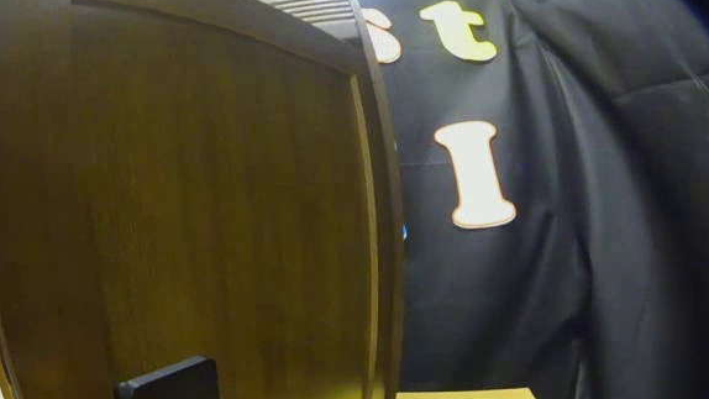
Estimate how far the surface at x=483, y=201 lies from the door near x=197, y=235 in the physical scene. [inches] Roughly is fine. Digits only.
27
which one is more distant the surface at x=425, y=105 or the surface at x=215, y=221
surface at x=425, y=105
How far does the camera sit from the door near x=197, y=235 (inches)? Roughly is fine. Digits only.
5
